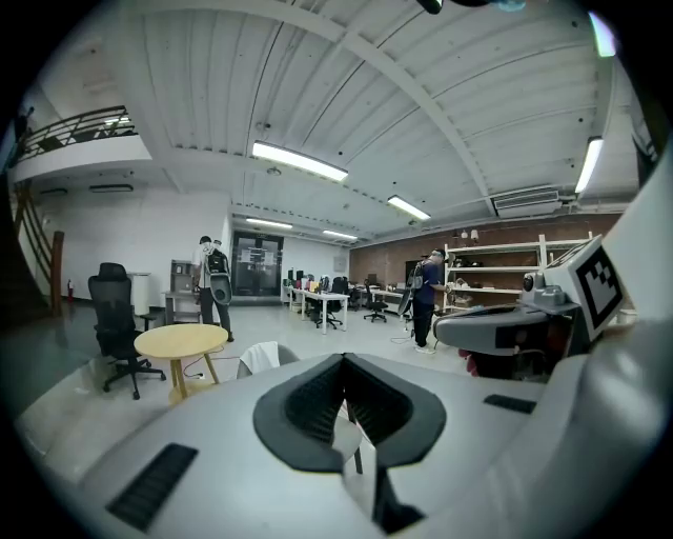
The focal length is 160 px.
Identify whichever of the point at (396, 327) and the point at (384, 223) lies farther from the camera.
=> Between the point at (396, 327) and the point at (384, 223), the object deeper in the scene is the point at (384, 223).
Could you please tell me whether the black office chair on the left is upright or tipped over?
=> The black office chair on the left is upright.
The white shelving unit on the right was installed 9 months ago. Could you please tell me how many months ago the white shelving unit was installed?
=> The white shelving unit was installed 9 months ago.
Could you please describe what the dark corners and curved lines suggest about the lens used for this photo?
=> Wide-angle fisheye lens
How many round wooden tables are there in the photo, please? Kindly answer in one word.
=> One
